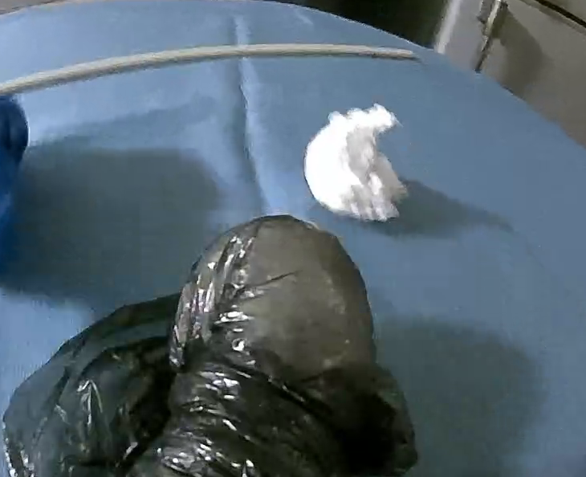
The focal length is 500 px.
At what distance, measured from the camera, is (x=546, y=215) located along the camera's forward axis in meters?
0.314

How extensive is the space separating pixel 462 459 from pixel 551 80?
2.837ft

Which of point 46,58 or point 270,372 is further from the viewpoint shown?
point 46,58

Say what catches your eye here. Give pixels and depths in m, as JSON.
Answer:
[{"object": "white crumpled paper ball", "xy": [359, 163], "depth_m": 0.216}]

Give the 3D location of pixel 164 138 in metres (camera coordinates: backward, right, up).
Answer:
(-0.265, -0.069, 0.058)

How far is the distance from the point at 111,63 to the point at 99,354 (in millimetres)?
294

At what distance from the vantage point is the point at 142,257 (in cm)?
19.1

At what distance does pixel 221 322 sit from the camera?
0.104 m

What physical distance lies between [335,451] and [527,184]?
12.30 inches

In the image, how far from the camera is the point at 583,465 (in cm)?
16.5

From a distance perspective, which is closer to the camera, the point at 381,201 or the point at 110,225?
the point at 110,225

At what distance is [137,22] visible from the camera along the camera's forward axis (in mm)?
438

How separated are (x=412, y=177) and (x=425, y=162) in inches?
1.18

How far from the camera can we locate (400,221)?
0.252 m

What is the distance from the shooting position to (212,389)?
0.095 m

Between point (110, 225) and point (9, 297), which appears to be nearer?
point (9, 297)

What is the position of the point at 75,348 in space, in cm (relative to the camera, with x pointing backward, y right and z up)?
(-11.1, -5.4, -2.6)

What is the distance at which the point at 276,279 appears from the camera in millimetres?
107
